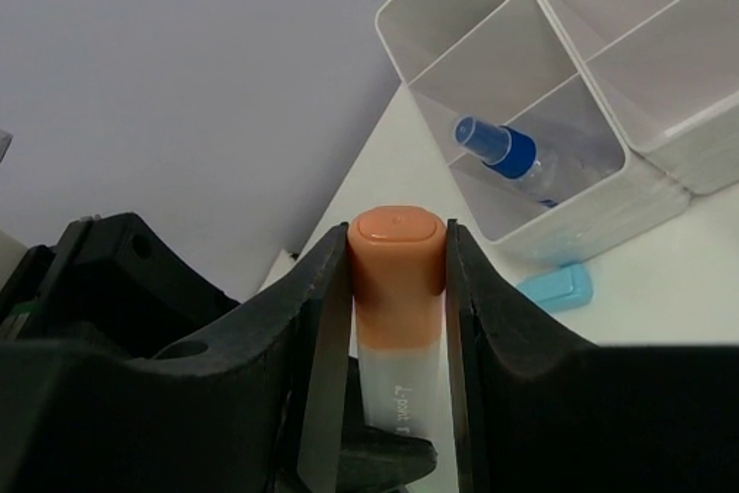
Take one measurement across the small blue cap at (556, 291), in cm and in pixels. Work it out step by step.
Physical size ≈ 2.2 cm
Edge pixels: (551, 274), (562, 310)
Apparent size = √((562 − 551)² + (310 − 274)²) = 38 px
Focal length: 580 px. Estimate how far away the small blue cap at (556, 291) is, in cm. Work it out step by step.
Distance from the camera = focal length × physical size / apparent size = 580 × 2.2 / 38 = 33.6 cm
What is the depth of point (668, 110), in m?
0.315
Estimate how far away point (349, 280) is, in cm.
12.8
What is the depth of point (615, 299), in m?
0.327
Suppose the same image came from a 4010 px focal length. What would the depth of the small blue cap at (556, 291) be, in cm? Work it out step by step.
Distance from the camera = focal length × physical size / apparent size = 4010 × 2.2 / 38 = 232.2 cm
